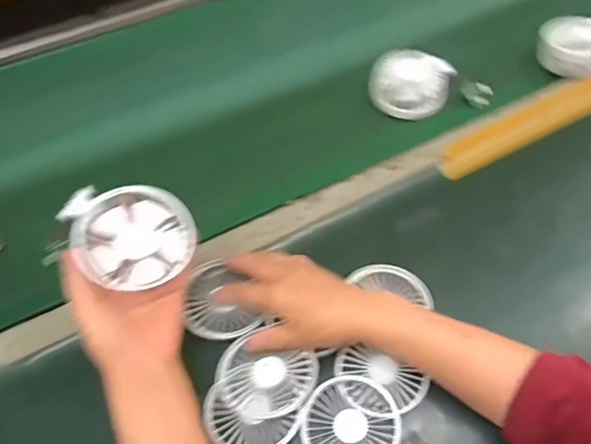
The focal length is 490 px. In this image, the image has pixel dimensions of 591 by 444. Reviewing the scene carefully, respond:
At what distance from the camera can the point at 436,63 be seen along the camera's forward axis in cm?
63.2

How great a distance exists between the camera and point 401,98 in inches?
24.42

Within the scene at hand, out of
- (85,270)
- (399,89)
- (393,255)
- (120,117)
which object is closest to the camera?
(85,270)

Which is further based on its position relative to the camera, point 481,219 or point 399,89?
point 399,89

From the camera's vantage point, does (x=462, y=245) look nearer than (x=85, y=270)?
No

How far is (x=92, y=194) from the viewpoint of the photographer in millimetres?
448

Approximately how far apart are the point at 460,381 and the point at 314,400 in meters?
0.136

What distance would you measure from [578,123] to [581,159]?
0.049 meters

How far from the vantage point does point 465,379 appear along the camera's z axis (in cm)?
40.0

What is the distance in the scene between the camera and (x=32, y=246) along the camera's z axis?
1.931 feet

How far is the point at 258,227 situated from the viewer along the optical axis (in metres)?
0.552

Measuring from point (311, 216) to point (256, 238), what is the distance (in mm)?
67

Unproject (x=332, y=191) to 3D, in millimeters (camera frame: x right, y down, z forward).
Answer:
(46, -32, 574)

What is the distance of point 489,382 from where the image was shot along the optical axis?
393 millimetres

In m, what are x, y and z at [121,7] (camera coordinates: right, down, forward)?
(-0.259, -0.320, 0.834)

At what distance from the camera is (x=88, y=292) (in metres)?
0.416

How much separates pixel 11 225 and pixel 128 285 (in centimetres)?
24.5

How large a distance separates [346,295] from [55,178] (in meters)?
0.406

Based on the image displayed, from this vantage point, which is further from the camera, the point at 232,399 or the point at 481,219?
the point at 481,219

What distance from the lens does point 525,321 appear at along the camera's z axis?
500mm

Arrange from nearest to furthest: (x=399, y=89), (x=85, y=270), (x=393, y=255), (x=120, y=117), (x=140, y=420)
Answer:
(x=140, y=420) → (x=85, y=270) → (x=393, y=255) → (x=399, y=89) → (x=120, y=117)

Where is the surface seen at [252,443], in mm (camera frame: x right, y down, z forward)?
(-38, 202, 431)

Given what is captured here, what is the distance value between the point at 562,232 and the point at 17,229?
612mm
